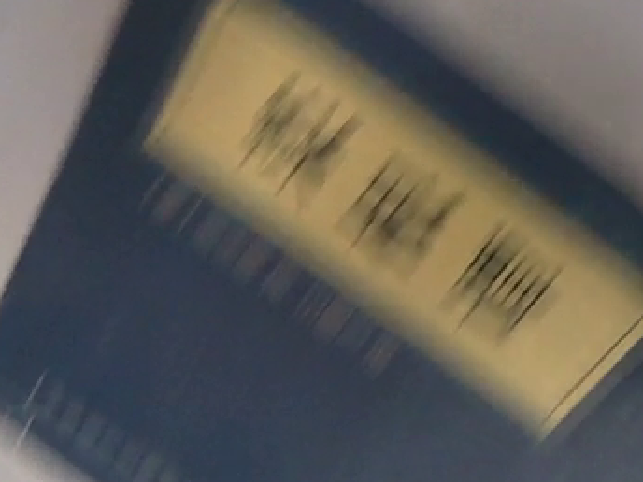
* **point (x=36, y=113)/point (x=391, y=6) closer to camera:** point (x=391, y=6)
* **point (x=109, y=56) depth (from camera) (centimetres):** 14.0
* **spatial distance point (x=36, y=113) to point (x=615, y=268) (centimetres):** 11.7
* **estimated depth of point (x=101, y=294) (centimetres):** 15.5
* **spatial distance point (x=391, y=6) to point (x=172, y=137) (centimetres):** 4.6
